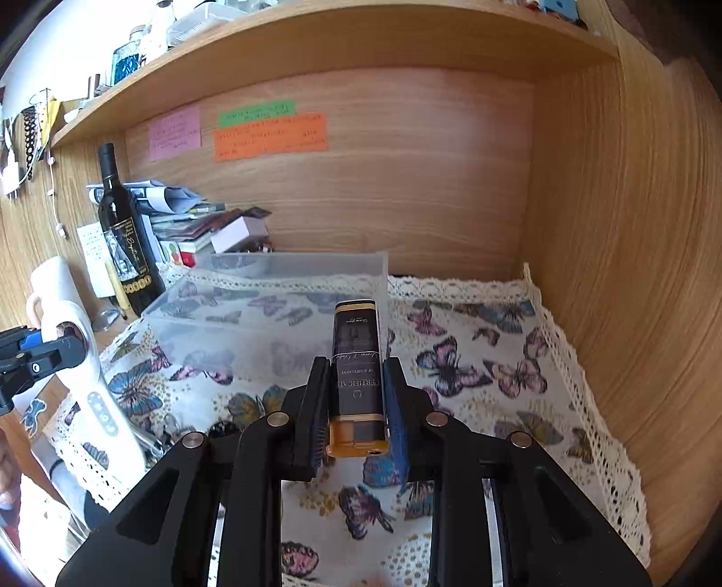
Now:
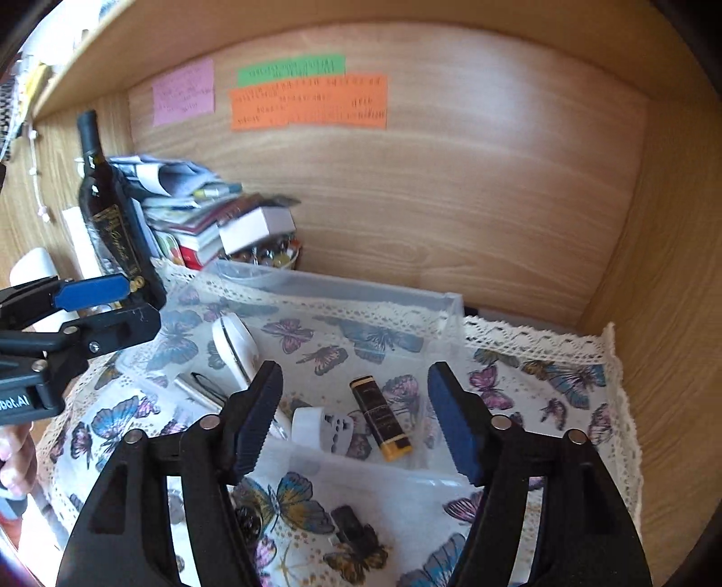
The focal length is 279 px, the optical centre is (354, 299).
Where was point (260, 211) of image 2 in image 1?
[242, 219]
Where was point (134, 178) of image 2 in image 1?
[144, 198]
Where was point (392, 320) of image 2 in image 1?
[345, 288]
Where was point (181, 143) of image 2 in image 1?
[173, 174]
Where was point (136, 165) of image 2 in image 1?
[146, 188]
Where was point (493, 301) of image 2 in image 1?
[430, 271]
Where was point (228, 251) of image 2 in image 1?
[218, 252]
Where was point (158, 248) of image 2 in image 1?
[161, 254]
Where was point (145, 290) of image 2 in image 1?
[151, 287]
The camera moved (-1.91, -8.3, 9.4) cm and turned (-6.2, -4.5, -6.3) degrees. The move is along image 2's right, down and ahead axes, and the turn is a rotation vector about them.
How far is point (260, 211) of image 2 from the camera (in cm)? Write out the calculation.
Same point in image 1: (242, 219)
Lens distortion: too large to triangulate
Depth ≈ 29.5 cm
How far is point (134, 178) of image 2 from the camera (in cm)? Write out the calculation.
Same point in image 1: (144, 198)
Lens distortion: too large to triangulate
Depth ≈ 23.7 cm
